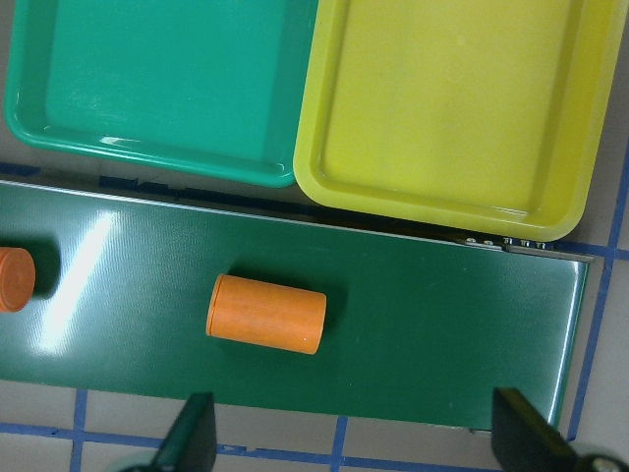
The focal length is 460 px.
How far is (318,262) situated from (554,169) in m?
0.239

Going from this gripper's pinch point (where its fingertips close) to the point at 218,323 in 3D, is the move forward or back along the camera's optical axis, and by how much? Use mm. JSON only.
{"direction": "forward", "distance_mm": 164}

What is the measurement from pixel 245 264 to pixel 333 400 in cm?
13.2

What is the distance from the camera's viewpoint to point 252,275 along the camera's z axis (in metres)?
0.354

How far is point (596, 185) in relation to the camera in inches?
17.04

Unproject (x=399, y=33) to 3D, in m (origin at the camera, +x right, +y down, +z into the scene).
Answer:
(0.073, -0.178, 0.402)

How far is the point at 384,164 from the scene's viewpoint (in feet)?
1.357

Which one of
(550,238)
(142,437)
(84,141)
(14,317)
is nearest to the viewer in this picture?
(14,317)

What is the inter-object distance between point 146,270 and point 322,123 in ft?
0.620

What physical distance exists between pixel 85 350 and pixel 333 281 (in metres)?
0.198

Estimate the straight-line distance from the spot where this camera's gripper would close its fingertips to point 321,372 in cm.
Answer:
21.2

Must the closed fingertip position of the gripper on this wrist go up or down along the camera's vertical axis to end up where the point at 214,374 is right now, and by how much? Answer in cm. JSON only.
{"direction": "down", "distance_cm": 5.1}

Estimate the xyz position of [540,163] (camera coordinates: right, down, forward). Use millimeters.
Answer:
(207, -67, 423)

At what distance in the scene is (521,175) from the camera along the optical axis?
424mm

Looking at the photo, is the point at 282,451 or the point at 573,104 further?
the point at 282,451

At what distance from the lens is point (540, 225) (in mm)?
404

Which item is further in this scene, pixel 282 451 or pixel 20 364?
pixel 282 451

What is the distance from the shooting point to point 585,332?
1.474 ft

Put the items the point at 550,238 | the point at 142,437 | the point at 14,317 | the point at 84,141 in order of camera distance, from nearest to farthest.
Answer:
the point at 14,317 < the point at 84,141 < the point at 550,238 < the point at 142,437

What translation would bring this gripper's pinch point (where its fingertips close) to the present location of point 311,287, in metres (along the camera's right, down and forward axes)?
(-0.016, -0.017, 0.198)

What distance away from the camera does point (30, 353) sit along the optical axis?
349mm

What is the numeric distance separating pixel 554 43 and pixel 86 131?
0.421 m

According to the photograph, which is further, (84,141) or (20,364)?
(84,141)

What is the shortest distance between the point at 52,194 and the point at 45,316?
9.3 cm

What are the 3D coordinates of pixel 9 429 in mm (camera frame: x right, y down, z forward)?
(-285, 179, 420)

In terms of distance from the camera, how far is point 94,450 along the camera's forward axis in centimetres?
42.8

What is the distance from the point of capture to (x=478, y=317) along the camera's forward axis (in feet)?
1.207
